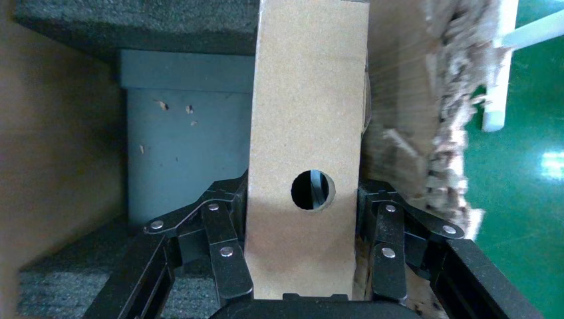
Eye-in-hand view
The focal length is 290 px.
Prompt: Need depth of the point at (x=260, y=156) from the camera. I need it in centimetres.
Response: 13.2

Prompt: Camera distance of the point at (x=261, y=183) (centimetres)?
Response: 13.2

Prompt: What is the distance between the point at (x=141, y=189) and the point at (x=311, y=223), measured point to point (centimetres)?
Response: 29.7

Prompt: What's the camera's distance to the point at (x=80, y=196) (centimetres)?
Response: 30.5

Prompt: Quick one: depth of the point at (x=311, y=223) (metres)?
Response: 0.134

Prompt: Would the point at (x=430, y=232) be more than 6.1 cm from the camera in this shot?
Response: yep

